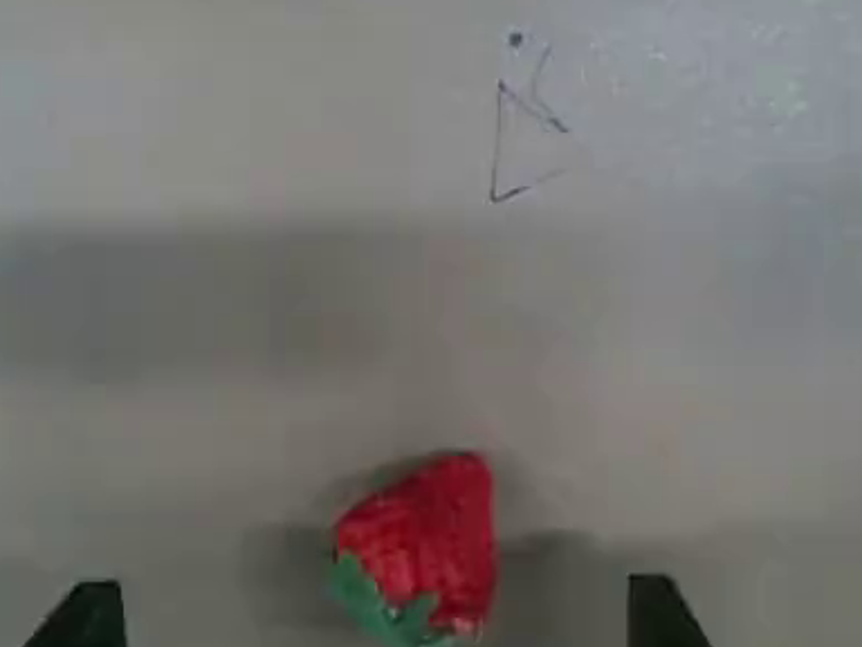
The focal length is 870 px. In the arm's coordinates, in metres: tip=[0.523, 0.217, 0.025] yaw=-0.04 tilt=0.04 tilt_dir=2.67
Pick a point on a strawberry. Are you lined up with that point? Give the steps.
Strawberry: pixel (418, 558)
Where the gripper would land: (384, 584)
Offset right in the picture ≈ 0.007 m
Offset up in the picture ≈ 0.006 m
Picture right, in the arm's axes = (cos(yaw), sin(yaw)) = (cos(-0.04), sin(-0.04)) = (0.999, -0.040)
Picture up, in the arm's axes = (-sin(yaw), cos(yaw)) = (0.040, 0.999)
Move = offset right × picture right + offset up × picture up = 0.007 × (0.999, -0.040) + 0.006 × (0.040, 0.999) = (0.007, 0.006) m
New position = tip + move = (0.523, 0.217) + (0.007, 0.006) = (0.530, 0.223) m
Length of the move = √(0.007² + 0.006²) = 0.009 m
Lined up (within 0.02 m)? 0.009 < 0.02, so yes
